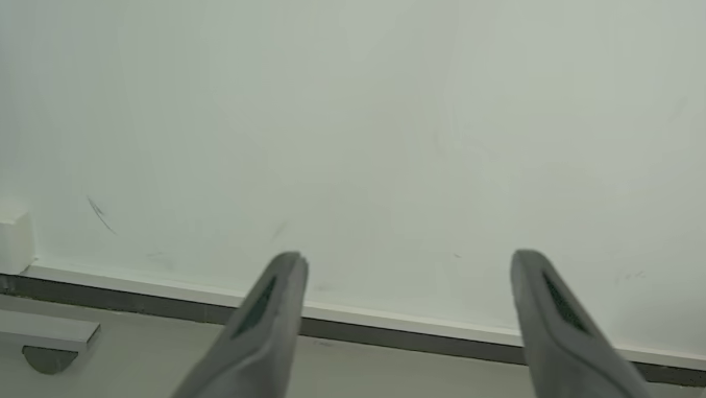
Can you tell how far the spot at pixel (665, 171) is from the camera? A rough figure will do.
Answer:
About 28 in from the camera.
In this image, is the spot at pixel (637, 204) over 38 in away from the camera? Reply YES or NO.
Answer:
NO
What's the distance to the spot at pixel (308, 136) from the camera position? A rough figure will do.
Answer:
Estimated at 28 in.
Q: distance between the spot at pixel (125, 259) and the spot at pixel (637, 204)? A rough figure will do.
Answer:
That's roughly 31 in.
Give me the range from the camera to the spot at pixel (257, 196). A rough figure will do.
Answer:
30 in.
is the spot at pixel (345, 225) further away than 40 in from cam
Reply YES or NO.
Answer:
NO
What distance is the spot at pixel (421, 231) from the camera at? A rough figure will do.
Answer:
Somewhere near 30 in.
